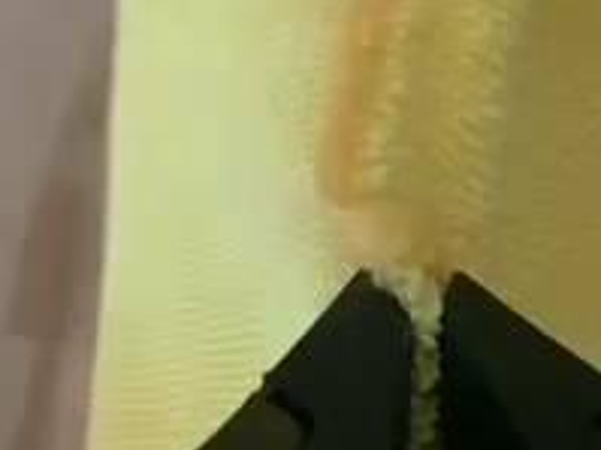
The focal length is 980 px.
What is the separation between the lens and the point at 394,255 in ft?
0.35

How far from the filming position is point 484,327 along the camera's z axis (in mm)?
89

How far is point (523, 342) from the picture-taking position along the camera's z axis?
0.278 feet

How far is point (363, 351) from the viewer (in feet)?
0.27

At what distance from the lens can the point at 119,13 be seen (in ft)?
0.65

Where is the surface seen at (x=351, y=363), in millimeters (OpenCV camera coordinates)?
(4, 11, 80)

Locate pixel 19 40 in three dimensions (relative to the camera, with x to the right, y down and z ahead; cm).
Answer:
(-5.9, -3.9, 20.4)

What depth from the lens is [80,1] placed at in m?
0.21

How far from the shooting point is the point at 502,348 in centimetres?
8.4

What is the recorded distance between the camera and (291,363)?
0.08 meters

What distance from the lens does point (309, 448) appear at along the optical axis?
2.63 inches
